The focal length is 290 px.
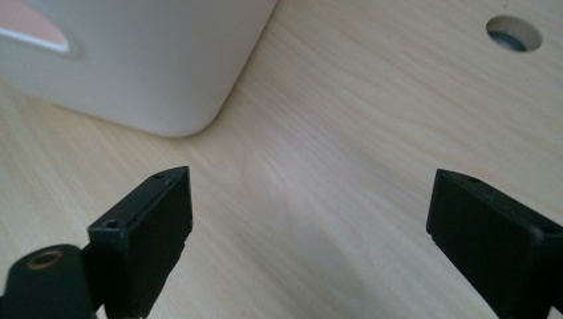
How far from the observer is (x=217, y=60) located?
181mm

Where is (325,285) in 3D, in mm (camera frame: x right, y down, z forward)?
(28, 77, 177)

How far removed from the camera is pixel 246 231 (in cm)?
19.0

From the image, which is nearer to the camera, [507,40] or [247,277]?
[247,277]

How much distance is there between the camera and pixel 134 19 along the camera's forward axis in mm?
122

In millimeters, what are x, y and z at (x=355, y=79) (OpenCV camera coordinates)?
(63, -68, 246)

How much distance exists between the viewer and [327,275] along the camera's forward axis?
0.179 metres

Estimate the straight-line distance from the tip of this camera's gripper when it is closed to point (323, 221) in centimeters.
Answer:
9.0

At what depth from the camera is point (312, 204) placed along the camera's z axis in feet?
0.651

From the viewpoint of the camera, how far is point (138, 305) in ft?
0.216

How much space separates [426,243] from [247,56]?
0.193 meters

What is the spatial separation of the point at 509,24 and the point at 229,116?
294 millimetres

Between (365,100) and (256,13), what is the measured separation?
112 millimetres

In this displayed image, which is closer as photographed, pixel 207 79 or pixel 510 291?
pixel 510 291

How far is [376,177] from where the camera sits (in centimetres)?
20.7

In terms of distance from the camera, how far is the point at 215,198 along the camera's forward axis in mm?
199

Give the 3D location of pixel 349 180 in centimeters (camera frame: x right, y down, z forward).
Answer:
(4.9, 1.5, 20.6)

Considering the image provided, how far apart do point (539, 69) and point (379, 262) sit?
232 millimetres

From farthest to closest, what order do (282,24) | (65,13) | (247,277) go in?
1. (282,24)
2. (247,277)
3. (65,13)

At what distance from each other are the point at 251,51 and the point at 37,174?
7.31 inches

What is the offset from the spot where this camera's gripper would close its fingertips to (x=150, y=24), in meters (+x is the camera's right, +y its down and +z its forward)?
(-0.067, -0.066, 0.015)

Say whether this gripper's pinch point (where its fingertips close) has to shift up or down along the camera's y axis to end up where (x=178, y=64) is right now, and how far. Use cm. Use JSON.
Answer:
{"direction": "up", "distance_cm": 5.7}

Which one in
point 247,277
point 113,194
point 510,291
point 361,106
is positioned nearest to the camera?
point 510,291

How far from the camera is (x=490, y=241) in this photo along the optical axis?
0.071 meters

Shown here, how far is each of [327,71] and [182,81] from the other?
13.2 centimetres

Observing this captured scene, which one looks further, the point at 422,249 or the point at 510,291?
the point at 422,249

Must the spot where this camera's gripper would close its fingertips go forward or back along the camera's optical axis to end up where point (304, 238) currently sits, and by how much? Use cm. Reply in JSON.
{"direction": "forward", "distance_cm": 7.6}
